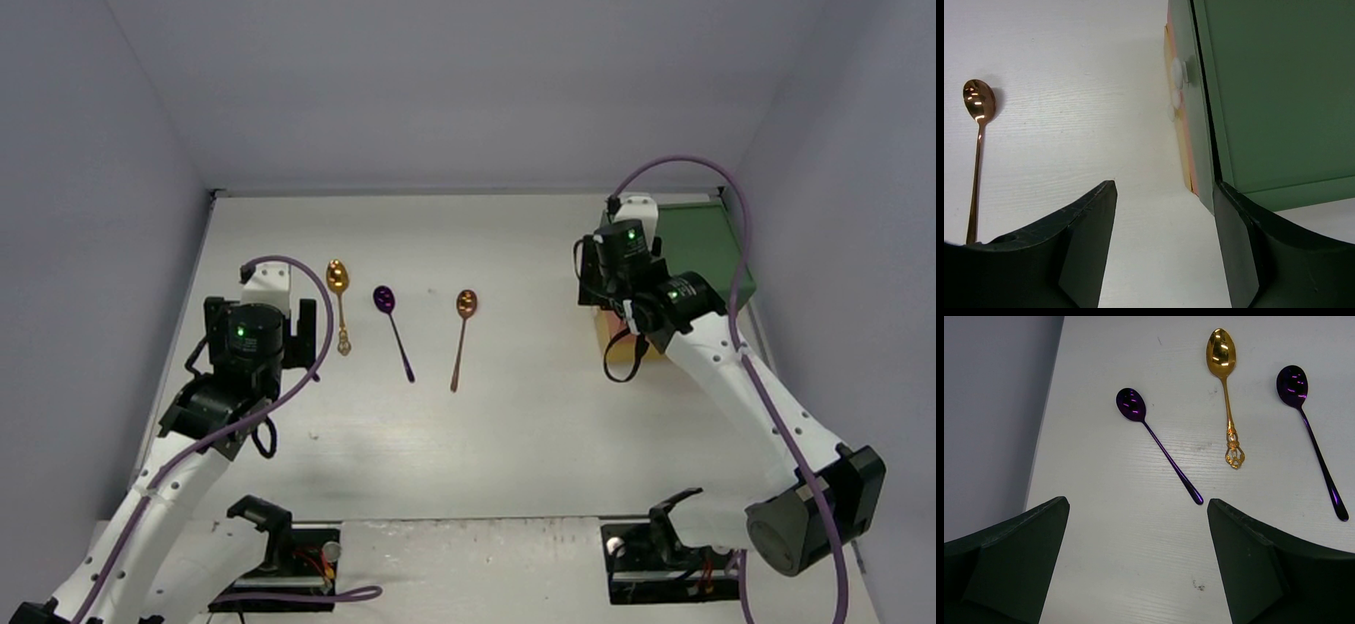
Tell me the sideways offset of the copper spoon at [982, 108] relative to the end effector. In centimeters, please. 22.2 to the left
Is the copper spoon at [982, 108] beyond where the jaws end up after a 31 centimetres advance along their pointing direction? No
